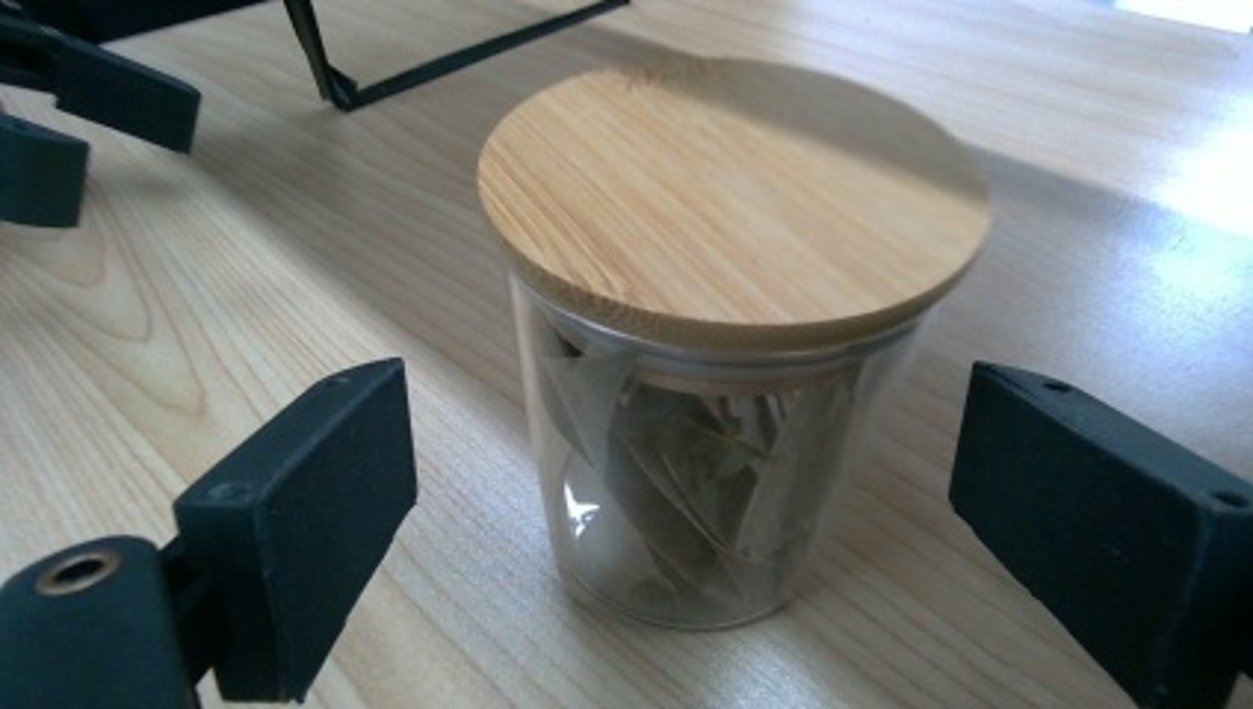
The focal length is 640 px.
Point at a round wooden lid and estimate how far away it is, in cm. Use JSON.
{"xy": [737, 208], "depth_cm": 7.9}
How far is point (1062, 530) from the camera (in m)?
0.070
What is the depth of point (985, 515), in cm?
8.3
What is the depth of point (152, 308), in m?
0.196
